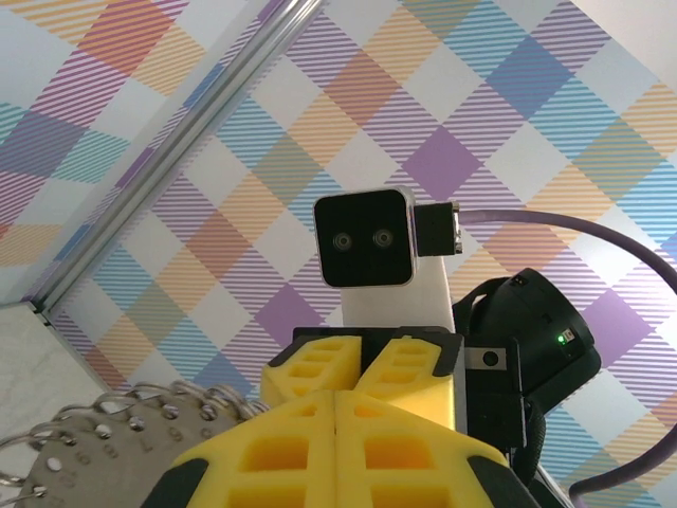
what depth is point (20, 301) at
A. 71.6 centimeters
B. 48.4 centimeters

A

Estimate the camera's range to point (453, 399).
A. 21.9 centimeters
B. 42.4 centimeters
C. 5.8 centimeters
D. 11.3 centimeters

D

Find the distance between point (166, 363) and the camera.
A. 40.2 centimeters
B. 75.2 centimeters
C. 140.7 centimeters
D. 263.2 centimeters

B

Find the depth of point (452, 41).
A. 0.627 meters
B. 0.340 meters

A

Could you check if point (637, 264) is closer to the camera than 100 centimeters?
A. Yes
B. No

A

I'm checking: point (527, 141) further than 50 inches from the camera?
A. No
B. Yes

A

